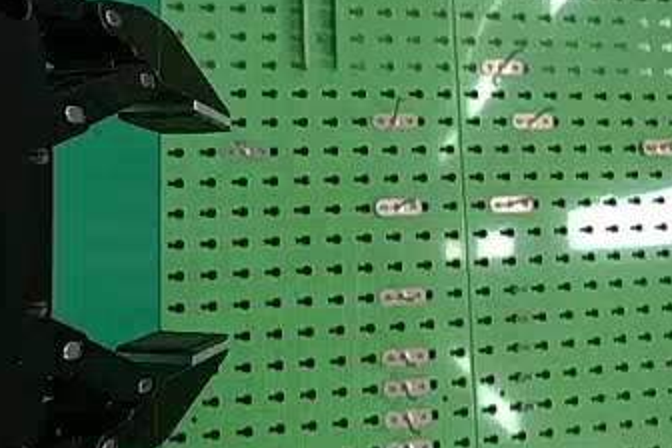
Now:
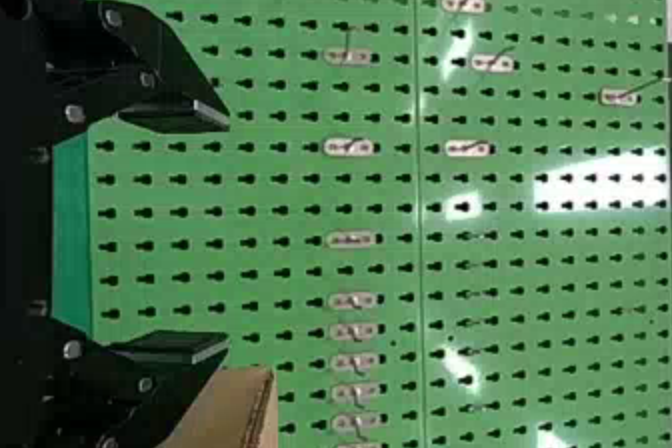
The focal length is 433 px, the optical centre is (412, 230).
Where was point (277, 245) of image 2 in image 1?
[331, 303]
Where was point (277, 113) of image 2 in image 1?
[330, 176]
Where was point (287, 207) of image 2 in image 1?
[341, 265]
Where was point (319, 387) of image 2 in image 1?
[373, 443]
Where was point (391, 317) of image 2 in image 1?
[442, 372]
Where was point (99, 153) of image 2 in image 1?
[170, 221]
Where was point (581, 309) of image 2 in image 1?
[634, 360]
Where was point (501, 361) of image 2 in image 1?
[554, 415]
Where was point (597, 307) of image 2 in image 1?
[651, 358]
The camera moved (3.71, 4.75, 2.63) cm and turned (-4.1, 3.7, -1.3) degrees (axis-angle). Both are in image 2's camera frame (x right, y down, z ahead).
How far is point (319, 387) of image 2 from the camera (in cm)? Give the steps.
In image 1: (373, 443)
Lens distortion: small
With the camera's turn undone = (373, 443) rotated by (4.1, -3.7, 1.3) degrees = (342, 406)
Parallax in x = 342 − 319 = 23 px
Pixels from centre = 342 − 412 = -70 px
Depth = (focal length × move right − pixels from centre × move ahead) / parallax = (433 × 3.71 − (-70) × 2.63) / 23 = (1606.43 − (-184.1)) / 23 = 1790.53 / 23 = 77.8 cm
